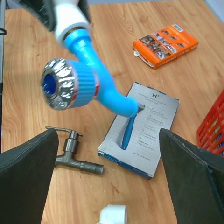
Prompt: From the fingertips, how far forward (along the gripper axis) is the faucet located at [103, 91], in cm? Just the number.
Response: 4.2

